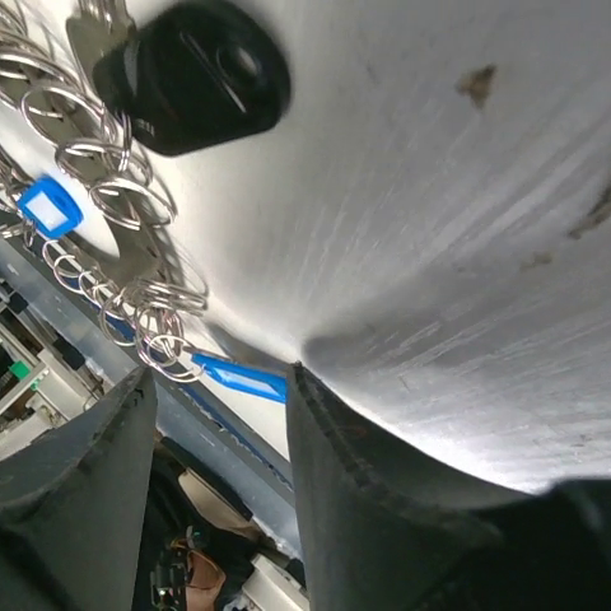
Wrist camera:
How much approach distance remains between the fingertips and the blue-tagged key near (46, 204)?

6.1 centimeters

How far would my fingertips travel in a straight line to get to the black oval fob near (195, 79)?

8.4 centimeters

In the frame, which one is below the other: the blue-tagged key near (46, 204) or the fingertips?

The fingertips

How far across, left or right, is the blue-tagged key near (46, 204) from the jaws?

Left 5.8 centimeters

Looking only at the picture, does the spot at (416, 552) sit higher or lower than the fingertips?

Lower

